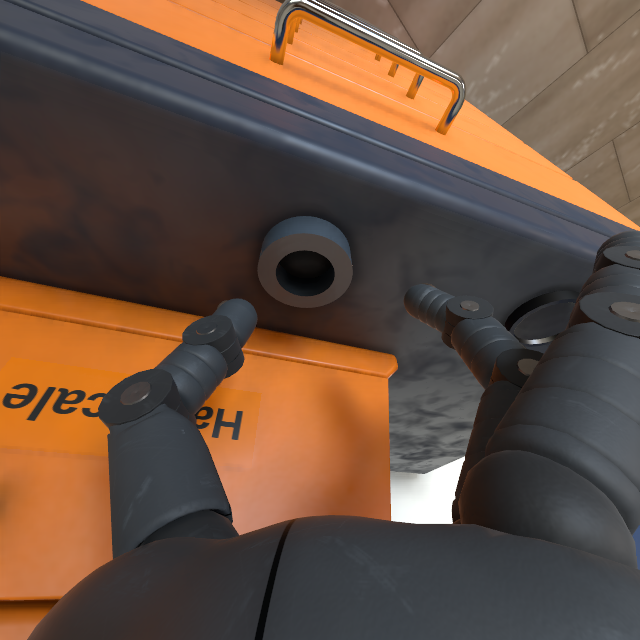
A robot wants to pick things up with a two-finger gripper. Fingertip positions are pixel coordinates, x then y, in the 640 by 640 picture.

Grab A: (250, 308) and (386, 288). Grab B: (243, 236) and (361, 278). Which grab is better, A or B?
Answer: B

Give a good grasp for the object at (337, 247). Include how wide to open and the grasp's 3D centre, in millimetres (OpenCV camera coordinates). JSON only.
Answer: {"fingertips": [[240, 257], [370, 263]], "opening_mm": 69, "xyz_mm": [-7, -32, 154]}

